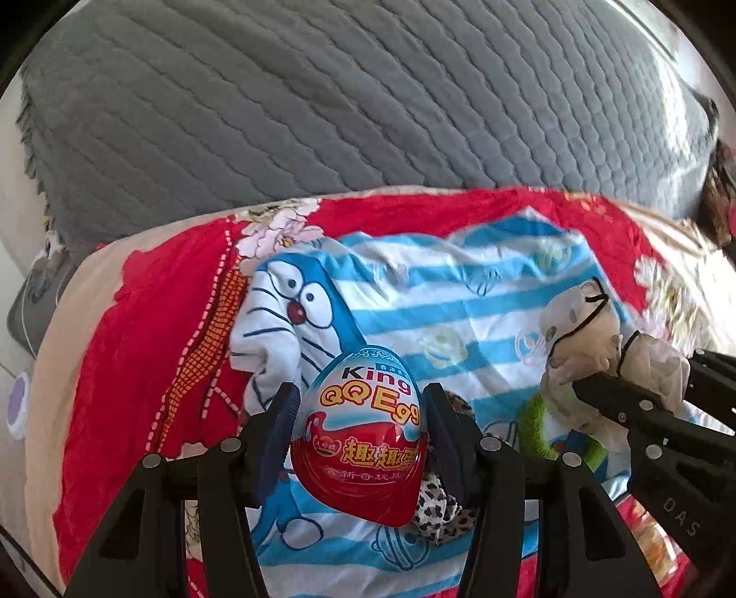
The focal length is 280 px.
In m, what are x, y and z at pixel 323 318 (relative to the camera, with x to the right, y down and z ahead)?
(-0.030, 0.002, 0.209)

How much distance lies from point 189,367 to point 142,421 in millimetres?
64

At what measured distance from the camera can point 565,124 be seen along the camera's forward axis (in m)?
0.33

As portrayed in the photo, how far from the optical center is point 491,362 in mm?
198

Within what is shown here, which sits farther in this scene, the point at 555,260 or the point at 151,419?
the point at 555,260

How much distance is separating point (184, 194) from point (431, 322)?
1.307 feet

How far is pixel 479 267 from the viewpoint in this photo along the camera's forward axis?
0.22m

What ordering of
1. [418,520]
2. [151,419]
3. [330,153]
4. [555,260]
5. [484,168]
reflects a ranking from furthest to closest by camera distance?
[484,168] → [330,153] → [555,260] → [151,419] → [418,520]

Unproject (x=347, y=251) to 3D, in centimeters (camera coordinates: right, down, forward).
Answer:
(-1.2, -4.9, 21.6)

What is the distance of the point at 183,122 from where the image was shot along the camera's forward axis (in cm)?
26.9

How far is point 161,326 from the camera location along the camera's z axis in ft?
0.72

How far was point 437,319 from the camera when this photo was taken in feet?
0.74

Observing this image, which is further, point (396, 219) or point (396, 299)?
point (396, 219)

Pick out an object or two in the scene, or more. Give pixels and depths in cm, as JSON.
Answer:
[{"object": "grey quilted headboard cover", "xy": [368, 106], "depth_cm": 30.9}, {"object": "soft knit cloth", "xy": [460, 295], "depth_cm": 23.2}, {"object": "fuzzy green scrunchie", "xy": [534, 428], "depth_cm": 15.2}, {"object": "toy egg", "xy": [366, 428], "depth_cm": 8.4}]

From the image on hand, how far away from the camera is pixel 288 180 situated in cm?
37.0

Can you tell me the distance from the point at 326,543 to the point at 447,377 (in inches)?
5.46

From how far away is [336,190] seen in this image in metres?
0.39

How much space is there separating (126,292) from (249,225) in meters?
0.17
